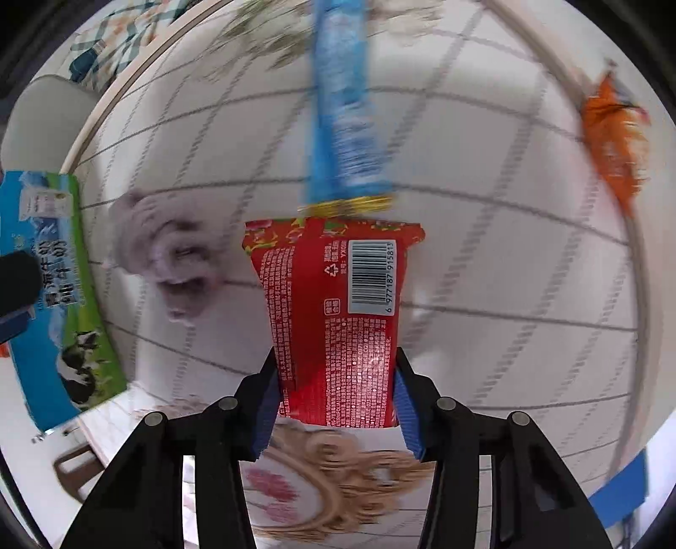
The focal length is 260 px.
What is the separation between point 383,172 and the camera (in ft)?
0.391

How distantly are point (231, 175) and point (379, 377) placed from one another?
136 millimetres

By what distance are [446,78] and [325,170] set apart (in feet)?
0.300

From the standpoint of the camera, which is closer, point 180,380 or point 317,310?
point 317,310

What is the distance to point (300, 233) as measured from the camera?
11.3 cm

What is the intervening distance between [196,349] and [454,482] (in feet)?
0.573

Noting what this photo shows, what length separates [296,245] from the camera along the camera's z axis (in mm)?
105

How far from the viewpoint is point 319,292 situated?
101 millimetres

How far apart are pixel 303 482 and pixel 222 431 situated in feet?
0.514

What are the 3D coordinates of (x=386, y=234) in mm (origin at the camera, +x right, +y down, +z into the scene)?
(22, -22, 109)

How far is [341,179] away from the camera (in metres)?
0.122

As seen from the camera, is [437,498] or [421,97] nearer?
[437,498]

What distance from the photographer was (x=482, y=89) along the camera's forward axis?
9.8 cm

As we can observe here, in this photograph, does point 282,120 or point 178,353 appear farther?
point 178,353

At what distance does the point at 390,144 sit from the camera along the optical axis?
0.116m

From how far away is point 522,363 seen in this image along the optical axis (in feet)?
0.390

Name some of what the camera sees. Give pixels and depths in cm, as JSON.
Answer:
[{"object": "red packet", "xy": [338, 312], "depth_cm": 10.2}]

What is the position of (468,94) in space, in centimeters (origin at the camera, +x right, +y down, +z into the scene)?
(7.4, -10.6, 10.1)
